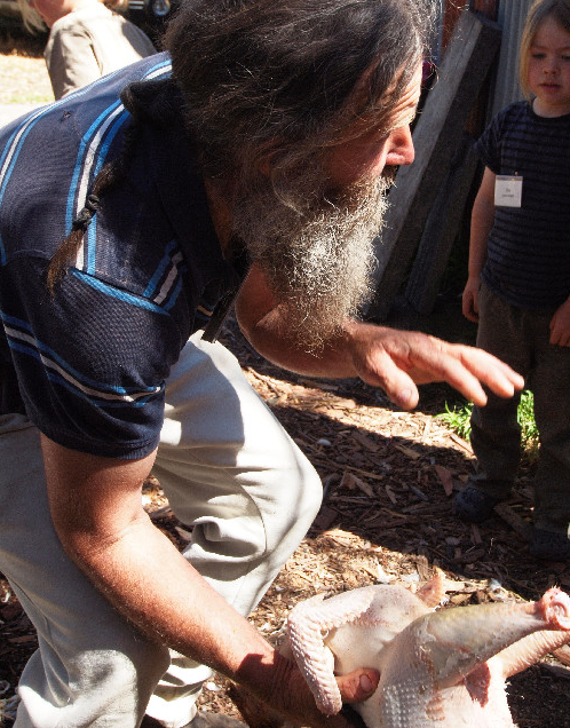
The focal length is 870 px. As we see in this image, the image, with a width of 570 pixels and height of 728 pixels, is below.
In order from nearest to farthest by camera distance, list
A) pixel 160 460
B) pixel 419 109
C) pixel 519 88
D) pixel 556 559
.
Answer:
pixel 160 460 → pixel 556 559 → pixel 519 88 → pixel 419 109

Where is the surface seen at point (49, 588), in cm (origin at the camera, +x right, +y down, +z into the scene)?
(-48, 46, 181)

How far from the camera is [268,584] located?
2.33 metres

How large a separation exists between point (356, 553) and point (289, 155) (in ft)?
6.58

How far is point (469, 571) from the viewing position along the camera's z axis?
3139 millimetres

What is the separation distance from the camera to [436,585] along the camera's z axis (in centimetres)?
192

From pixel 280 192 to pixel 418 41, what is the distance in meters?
0.38

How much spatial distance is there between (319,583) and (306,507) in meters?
0.91

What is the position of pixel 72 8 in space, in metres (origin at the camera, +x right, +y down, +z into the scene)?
(-1.11, -1.85, 4.56)

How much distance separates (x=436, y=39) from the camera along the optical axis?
2070mm

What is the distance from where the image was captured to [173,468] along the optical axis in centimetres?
229

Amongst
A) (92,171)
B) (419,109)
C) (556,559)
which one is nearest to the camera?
(92,171)

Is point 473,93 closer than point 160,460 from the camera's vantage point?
No

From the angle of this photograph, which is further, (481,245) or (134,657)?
(481,245)

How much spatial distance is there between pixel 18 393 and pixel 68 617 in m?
0.50

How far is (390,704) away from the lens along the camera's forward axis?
1.68m

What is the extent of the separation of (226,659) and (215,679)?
1.00 meters

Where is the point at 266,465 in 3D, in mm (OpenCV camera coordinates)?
(-47, 255, 2204)

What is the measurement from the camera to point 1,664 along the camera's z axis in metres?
2.68

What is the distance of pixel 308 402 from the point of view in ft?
14.5

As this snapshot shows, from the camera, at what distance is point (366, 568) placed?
316 centimetres

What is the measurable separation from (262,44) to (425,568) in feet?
7.08

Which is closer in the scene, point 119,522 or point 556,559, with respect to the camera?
point 119,522
